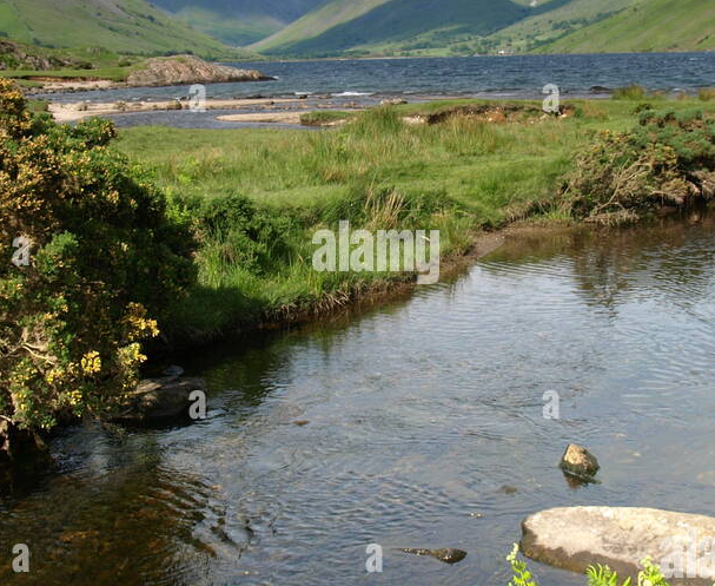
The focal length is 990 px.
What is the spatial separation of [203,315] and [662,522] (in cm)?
1474

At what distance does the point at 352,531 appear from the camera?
15261 millimetres

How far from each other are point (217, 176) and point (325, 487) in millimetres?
24683

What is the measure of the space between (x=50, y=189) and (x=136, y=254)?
3.59 meters

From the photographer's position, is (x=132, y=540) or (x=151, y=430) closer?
(x=132, y=540)

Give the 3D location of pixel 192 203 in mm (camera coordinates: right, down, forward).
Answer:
(-4649, -2520, 28102)

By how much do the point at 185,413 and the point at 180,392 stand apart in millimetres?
988

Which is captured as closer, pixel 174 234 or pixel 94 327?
pixel 94 327

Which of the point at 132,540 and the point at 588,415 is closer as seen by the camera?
the point at 132,540

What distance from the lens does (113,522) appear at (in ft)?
50.9

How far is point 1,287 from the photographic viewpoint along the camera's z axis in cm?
1546

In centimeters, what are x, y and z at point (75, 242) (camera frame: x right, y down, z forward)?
(-457, -82, 1620)

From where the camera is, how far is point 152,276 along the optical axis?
2059cm

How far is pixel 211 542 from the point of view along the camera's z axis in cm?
1492

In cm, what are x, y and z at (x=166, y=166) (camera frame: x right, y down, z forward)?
(-732, -483, 3828)

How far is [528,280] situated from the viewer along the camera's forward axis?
109 ft

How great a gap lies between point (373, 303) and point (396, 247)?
4.43 meters

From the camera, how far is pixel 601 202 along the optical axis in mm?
43658

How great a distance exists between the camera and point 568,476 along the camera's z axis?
16796 mm

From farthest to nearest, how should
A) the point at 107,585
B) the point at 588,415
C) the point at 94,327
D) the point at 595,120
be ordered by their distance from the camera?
the point at 595,120 > the point at 588,415 > the point at 94,327 > the point at 107,585

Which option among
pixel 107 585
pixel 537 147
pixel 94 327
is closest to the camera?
pixel 107 585

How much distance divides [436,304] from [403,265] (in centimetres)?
362

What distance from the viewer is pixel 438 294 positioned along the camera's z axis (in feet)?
104
